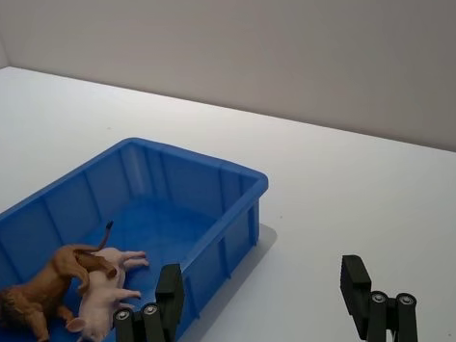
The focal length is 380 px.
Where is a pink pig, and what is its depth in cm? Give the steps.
Pixel: (105, 294)
Edges: (91, 340), (127, 251)
Apparent size = sqrt((127 - 91)^2 + (340 - 251)^2) = 96 px
Real size ≈ 7.6 cm
Distance = focal length * real size / apparent size = 380 * 7.6 / 96 = 30.1 cm
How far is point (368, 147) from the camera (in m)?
0.51
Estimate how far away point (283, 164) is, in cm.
48.6
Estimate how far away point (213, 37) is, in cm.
58.2
